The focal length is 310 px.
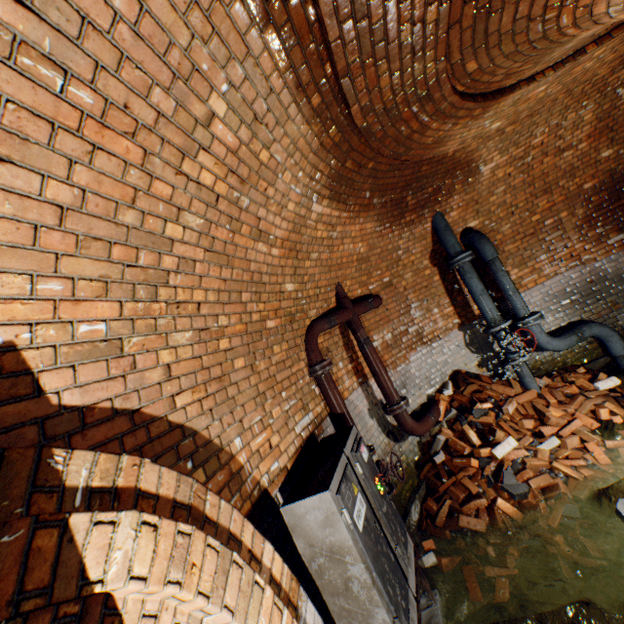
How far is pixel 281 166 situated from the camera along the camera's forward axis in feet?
8.45

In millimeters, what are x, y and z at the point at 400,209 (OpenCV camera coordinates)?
(1400, -1632, 4949)

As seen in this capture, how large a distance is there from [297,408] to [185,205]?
230 cm

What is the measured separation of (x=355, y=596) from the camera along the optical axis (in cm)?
208

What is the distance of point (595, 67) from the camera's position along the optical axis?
12.9ft

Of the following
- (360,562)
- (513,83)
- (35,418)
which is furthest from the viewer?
(513,83)

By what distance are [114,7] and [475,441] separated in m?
5.36

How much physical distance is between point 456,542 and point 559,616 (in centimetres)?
145

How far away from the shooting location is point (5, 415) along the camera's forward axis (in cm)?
108

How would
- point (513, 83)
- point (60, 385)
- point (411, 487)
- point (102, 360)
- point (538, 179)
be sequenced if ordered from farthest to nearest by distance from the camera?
point (538, 179) > point (411, 487) > point (513, 83) > point (102, 360) > point (60, 385)

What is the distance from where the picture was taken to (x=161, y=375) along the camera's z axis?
179 cm

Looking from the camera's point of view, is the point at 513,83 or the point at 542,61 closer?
the point at 542,61

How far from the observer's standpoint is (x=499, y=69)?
9.99 ft

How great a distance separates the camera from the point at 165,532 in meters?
1.21

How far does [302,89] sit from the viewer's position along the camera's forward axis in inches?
85.7

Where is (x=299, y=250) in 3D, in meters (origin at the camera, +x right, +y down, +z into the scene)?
(-0.14, -0.71, 3.60)

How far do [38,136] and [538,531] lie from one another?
5.18 m

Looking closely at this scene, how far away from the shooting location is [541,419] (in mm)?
4676

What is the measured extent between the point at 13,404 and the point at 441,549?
4.44 metres

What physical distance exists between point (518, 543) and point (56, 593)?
4352 millimetres

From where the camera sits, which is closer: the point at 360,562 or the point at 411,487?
the point at 360,562

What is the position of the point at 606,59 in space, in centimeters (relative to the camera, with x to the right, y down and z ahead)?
(366, -313, 388)

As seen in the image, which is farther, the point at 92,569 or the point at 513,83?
the point at 513,83
